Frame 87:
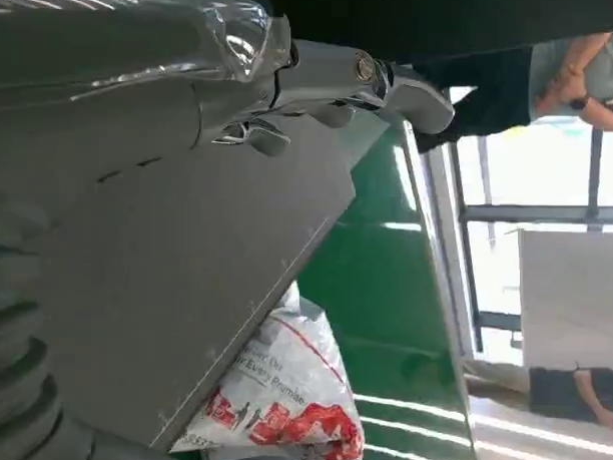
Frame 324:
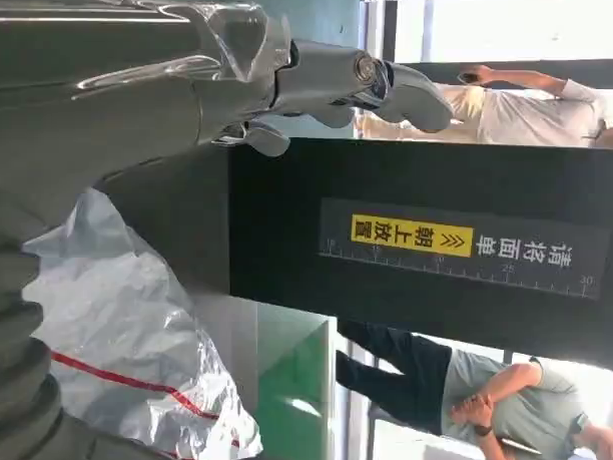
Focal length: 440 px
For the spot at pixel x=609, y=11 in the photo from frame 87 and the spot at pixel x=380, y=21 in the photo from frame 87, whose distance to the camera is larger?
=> spot at pixel x=380, y=21 in the photo from frame 87
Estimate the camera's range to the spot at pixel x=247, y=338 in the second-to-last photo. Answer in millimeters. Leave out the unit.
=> 362
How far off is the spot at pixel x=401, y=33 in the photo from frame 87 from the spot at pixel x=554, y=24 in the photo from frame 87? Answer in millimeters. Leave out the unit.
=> 99
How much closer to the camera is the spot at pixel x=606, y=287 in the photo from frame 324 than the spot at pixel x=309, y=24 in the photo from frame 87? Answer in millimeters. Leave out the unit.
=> 62
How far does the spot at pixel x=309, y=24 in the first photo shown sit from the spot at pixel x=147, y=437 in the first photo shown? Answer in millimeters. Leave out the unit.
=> 310
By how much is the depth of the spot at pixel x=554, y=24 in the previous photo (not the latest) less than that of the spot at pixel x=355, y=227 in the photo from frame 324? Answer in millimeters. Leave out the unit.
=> 72
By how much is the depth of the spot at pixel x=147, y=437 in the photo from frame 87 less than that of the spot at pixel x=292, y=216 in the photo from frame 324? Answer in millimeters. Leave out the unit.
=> 71
